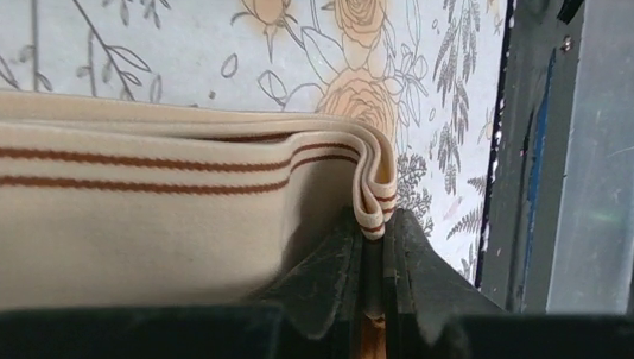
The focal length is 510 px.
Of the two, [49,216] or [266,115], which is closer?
[49,216]

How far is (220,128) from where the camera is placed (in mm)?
114

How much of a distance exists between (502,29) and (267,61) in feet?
0.498

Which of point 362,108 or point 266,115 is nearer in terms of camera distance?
point 266,115

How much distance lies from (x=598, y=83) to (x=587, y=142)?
0.162 ft

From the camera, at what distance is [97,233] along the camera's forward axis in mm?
83

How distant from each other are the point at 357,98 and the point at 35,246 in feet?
0.340

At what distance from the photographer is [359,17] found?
155mm

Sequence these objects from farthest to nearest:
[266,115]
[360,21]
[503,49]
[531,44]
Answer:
[531,44]
[503,49]
[360,21]
[266,115]

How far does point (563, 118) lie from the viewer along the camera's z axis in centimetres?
31.8

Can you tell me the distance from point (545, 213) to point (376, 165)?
22.7 centimetres

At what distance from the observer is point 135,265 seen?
8.7 centimetres

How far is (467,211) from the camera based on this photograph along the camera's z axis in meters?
0.233

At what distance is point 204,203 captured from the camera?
0.094 metres

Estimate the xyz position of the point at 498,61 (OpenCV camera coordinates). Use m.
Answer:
(0.088, -0.057, 0.237)

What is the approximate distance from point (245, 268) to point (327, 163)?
0.045 metres

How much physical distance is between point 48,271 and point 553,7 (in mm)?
288

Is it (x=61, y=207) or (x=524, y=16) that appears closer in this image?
(x=61, y=207)

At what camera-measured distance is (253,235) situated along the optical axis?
0.101 metres

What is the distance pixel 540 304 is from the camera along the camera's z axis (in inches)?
13.08

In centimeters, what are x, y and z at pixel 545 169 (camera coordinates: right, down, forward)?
(14.3, -0.6, 30.3)

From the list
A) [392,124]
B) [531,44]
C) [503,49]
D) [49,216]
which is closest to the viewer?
[49,216]

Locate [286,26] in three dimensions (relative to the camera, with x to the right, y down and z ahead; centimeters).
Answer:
(-0.8, -4.0, 13.4)
